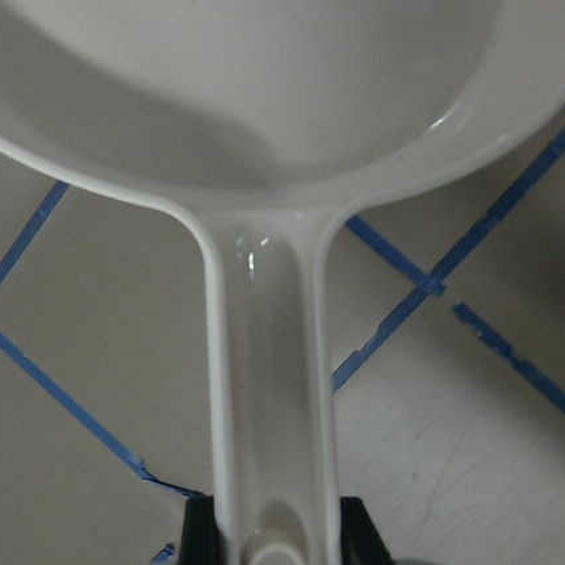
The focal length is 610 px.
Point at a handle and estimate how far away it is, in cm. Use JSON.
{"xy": [277, 502], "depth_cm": 14.4}
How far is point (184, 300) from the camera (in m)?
0.434
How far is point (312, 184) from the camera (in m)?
0.205
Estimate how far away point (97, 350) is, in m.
0.454
